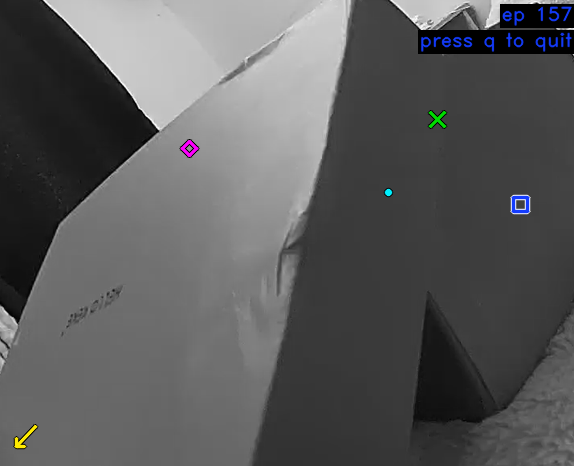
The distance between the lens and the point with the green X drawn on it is 15 cm.
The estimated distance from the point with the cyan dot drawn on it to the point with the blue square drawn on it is 9 cm.
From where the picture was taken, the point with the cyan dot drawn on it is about 13 cm away.
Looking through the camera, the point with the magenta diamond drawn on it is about 18 cm away.
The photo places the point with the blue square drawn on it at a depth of 19 cm.
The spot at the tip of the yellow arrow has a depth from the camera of 17 cm.
